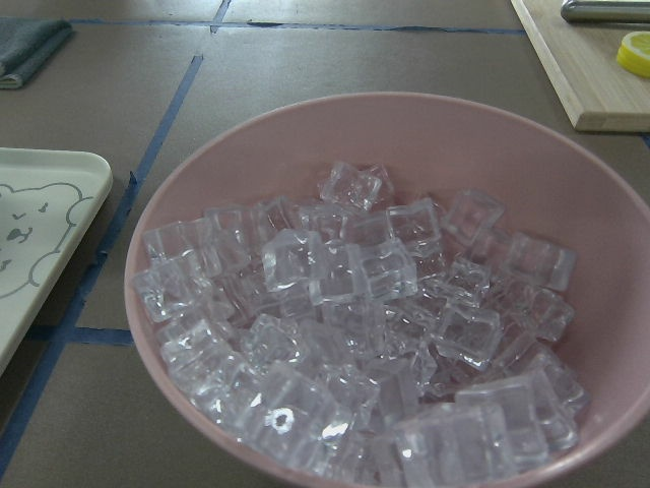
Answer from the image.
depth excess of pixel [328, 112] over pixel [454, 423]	9.2 cm
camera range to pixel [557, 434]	15.6 cm
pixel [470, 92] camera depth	42.8 cm
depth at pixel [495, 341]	20.8 cm
